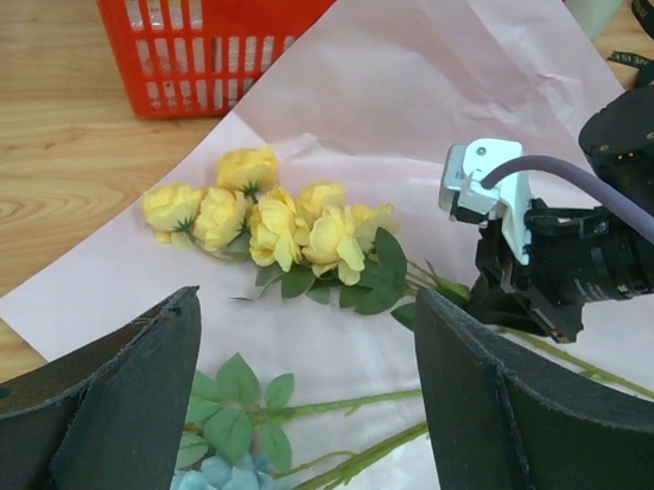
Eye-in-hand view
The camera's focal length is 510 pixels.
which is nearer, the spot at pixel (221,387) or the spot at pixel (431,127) Weighing the spot at pixel (221,387) against the spot at pixel (431,127) for camera distance, the nearer is the spot at pixel (221,387).
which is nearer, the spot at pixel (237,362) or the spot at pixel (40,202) Weighing the spot at pixel (237,362) against the spot at pixel (40,202) for camera distance, the nearer is the spot at pixel (237,362).
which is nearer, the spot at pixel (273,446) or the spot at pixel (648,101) Weighing the spot at pixel (273,446) against the spot at pixel (648,101) for camera distance, the nearer is the spot at pixel (648,101).
